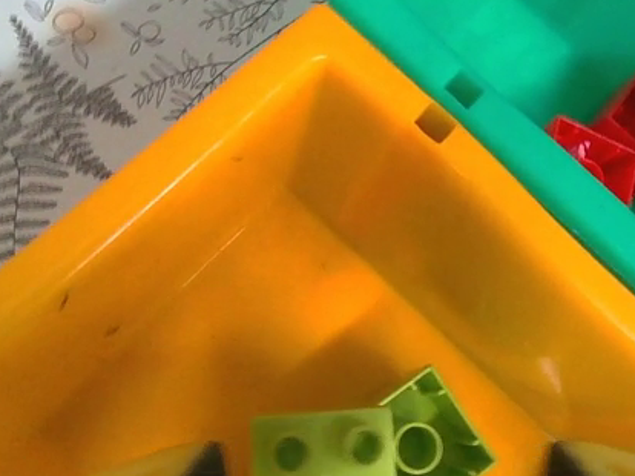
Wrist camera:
[request] depth check: the upturned lime lego at 444,453 beyond pixel 178,9?
[reply] no
[request] Depth of pixel 597,429 minus depth of pixel 598,298? Reply in plain English.
[reply] 35 mm, approximately.
[request] What's the camera depth reading for pixel 129,427? Reply in plain English.
[reply] I'd estimate 166 mm.
[request] Pixel 598,298 to the upturned lime lego at 444,453, how far? Reply in plain English.
[reply] Best guess: 66 mm.
[request] How far does pixel 546,31 lie from the point of view of this shot? Reply in plain English.
[reply] Maybe 222 mm.
